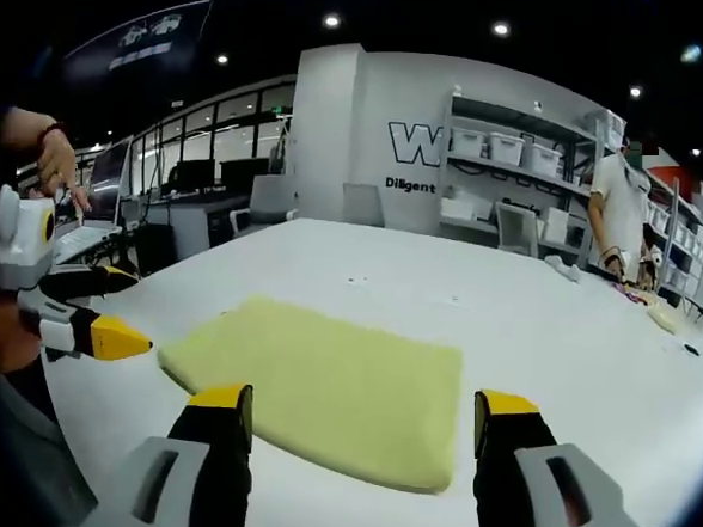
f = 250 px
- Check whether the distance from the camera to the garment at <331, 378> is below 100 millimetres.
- No.
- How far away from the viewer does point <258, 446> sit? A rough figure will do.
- 177 millimetres.
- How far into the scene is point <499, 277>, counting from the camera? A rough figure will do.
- 639 millimetres.
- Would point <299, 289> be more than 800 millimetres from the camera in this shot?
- No.
